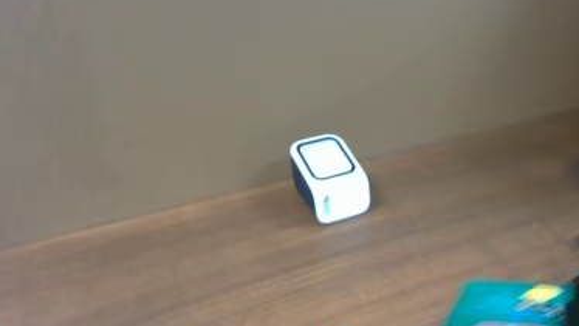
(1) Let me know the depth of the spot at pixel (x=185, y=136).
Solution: ~76.6 cm
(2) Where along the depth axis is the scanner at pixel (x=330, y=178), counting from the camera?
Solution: ~72.6 cm
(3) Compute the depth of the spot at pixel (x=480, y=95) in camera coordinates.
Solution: ~93.2 cm
